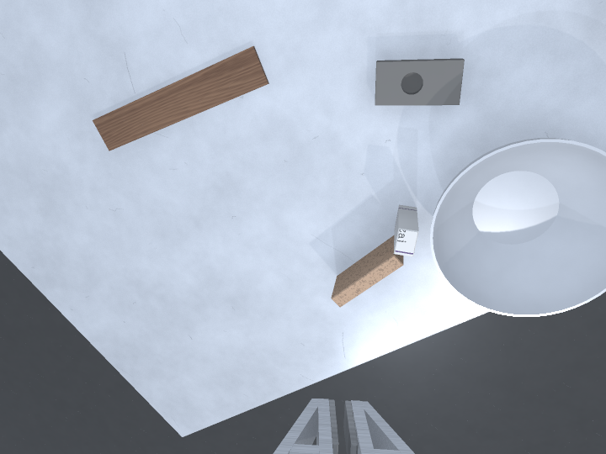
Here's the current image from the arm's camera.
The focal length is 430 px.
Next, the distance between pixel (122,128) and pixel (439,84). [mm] 289
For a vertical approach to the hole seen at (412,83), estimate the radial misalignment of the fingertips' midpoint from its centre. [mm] 65
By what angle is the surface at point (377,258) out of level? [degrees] 90
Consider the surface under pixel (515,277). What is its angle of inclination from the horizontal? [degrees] 49
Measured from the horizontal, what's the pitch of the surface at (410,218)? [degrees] 90
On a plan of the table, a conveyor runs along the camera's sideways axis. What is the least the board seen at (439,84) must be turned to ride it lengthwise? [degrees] 2
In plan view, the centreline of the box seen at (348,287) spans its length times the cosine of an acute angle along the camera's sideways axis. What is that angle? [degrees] 44
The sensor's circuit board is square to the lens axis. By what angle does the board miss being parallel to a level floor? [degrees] 27
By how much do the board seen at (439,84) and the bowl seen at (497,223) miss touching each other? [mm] 44
